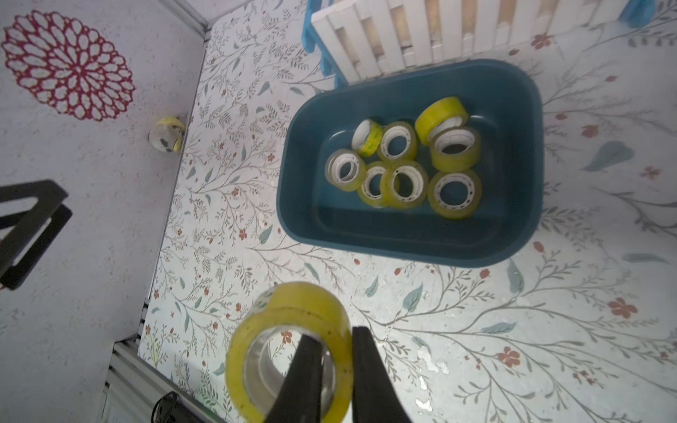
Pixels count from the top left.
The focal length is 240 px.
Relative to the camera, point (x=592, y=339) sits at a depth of 18.9 cm.
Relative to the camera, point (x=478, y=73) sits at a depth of 21.5 cm.
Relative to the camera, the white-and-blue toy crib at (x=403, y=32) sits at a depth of 26.3 cm.
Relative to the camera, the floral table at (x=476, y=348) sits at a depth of 22.2 cm.
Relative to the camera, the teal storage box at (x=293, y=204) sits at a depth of 29.8 cm.
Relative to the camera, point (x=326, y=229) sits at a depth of 31.4 cm.
